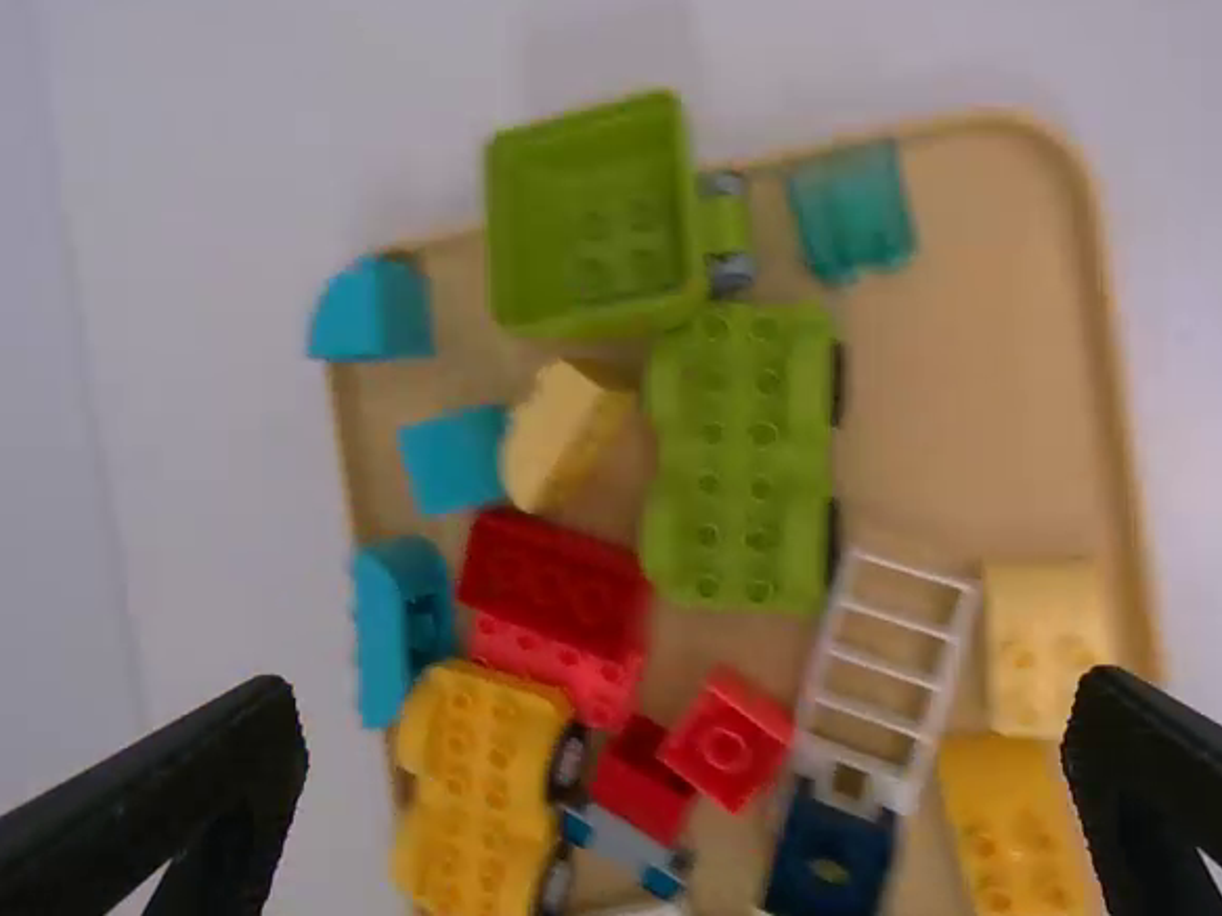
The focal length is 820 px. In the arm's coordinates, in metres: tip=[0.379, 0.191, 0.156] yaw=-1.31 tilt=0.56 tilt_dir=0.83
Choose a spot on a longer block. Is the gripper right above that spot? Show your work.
Longer block: pixel (1015, 822)
Spot straight below the gripper: (864, 529)
Error right in the picture ≈ 0.045 m
Error up in the picture ≈ -0.083 m
Picture right, in the arm's axes = (cos(yaw), sin(yaw)) = (cos(-1.31), sin(-1.31)) = (0.258, -0.966)
Picture up, in the arm's axes = (-sin(yaw), cos(yaw)) = (0.966, 0.258)
Move = error right × picture right + error up × picture up = 0.045 × (0.258, -0.966) + (-0.083) × (0.966, 0.258) = (-0.069, -0.065) m
Target = tip + move = (0.379, 0.191) + (-0.069, -0.065) = (0.310, 0.126) m
Length of the move = √((-0.069)² + (-0.065)²) = 0.095 m
Lined up (within 0.02 m)? 0.095 ≥ 0.02, so no
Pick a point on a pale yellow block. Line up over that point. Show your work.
Pale yellow block: pixel (562, 437)
Spot straight below the gripper: (864, 529)
Error right in the picture ≈ -0.089 m
Error up in the picture ≈ 0.031 m
Picture right, in the arm's axes = (cos(yaw), sin(yaw)) = (cos(-1.31), sin(-1.31)) = (0.258, -0.966)
Picture up, in the arm's axes = (-sin(yaw), cos(yaw)) = (0.966, 0.258)
Move = error right × picture right + error up × picture up = -0.089 × (0.258, -0.966) + 0.031 × (0.966, 0.258) = (0.007, 0.094) m
Target = tip + move = (0.379, 0.191) + (0.007, 0.094) = (0.386, 0.285) m
Length of the move = √(0.007² + 0.094²) = 0.094 m
Already lined up (within 0.02 m)? 0.094 ≥ 0.02, so no
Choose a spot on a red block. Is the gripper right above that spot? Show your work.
Red block: pixel (550, 585)
Spot straight below the gripper: (864, 529)
Error right in the picture ≈ -0.100 m
Error up in the picture ≈ -0.019 m
Picture right, in the arm's axes = (cos(yaw), sin(yaw)) = (cos(-1.31), sin(-1.31)) = (0.258, -0.966)
Picture up, in the arm's axes = (-sin(yaw), cos(yaw)) = (0.966, 0.258)
Move = error right × picture right + error up × picture up = -0.100 × (0.258, -0.966) + (-0.019) × (0.966, 0.258) = (-0.044, 0.092) m
Target = tip + move = (0.379, 0.191) + (-0.044, 0.092) = (0.335, 0.283) m
Length of the move = √((-0.044)² + 0.092²) = 0.102 m
Lined up (within 0.02 m)? 0.102 ≥ 0.02, so no
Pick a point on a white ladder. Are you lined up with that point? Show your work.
White ladder: pixel (885, 644)
Spot straight below the gripper: (864, 529)
Error right in the picture ≈ 0.006 m
Error up in the picture ≈ -0.035 m
Picture right, in the arm's axes = (cos(yaw), sin(yaw)) = (cos(-1.31), sin(-1.31)) = (0.258, -0.966)
Picture up, in the arm's axes = (-sin(yaw), cos(yaw)) = (0.966, 0.258)
Move = error right × picture right + error up × picture up = 0.006 × (0.258, -0.966) + (-0.035) × (0.966, 0.258) = (-0.032, -0.015) m
Target = tip + move = (0.379, 0.191) + (-0.032, -0.015) = (0.347, 0.176) m
Length of the move = √((-0.032)² + (-0.015)²) = 0.035 m
Lined up (within 0.02 m)? 0.035 ≥ 0.02, so no
